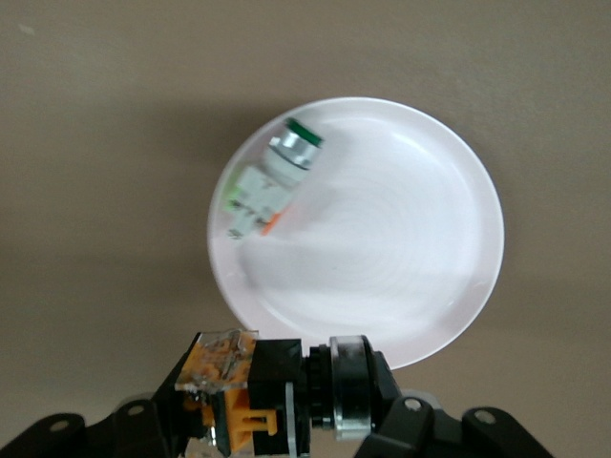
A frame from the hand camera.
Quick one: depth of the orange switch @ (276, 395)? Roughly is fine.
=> 11 centimeters.
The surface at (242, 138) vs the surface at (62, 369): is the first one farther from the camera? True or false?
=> False.
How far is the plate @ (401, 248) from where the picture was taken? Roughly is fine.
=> 25 centimeters.
